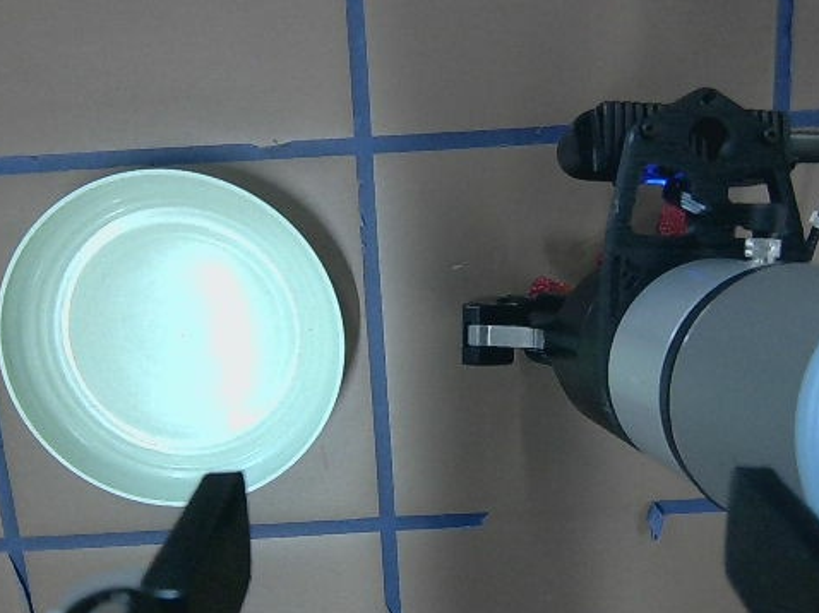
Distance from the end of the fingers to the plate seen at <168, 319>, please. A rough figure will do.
36 centimetres.

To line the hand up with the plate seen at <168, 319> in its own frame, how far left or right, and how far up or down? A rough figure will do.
Left: 17 centimetres / down: 4 centimetres.

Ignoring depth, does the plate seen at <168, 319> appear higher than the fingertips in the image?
Yes.

